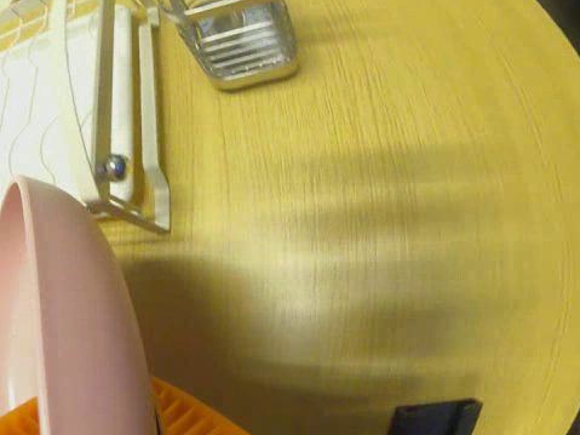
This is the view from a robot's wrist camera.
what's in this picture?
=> a light wood-look table seen from above, with a white wire rack, a shiny metal holder, a pink dish and a few other bits around its edges.
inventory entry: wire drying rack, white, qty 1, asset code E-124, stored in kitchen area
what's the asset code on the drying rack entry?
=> it's E-124
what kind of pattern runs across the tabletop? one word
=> woodgrain
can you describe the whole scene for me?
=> it's a close view down onto a yellowish wood-look table that's mostly clear in the middle, with soft shadows across it. a white rack and a metal holder sit toward the top left, and a pink dish-like item is at the lower left with something orange and ridged under it. a dark object pokes in at the bottom edge.
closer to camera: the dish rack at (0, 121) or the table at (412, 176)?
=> table
